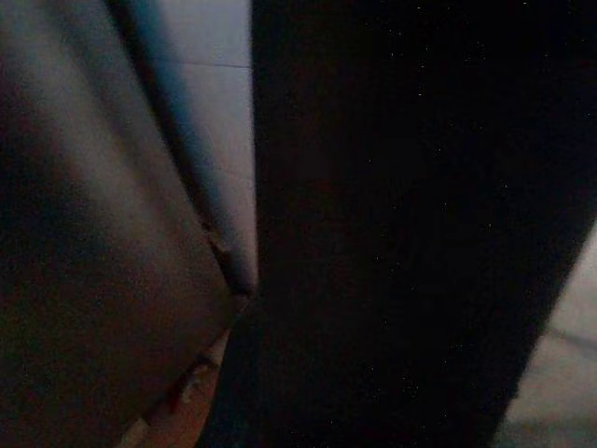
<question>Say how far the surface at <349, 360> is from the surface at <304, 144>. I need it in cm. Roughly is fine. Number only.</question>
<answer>4</answer>
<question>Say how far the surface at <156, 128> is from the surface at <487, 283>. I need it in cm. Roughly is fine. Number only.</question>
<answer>74</answer>
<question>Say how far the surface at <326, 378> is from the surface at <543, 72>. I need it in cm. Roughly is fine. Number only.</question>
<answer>5</answer>
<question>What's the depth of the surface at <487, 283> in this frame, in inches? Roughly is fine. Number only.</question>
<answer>2</answer>
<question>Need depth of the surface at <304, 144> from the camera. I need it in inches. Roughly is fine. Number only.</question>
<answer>2</answer>
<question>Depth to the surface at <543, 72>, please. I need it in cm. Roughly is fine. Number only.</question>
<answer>4</answer>
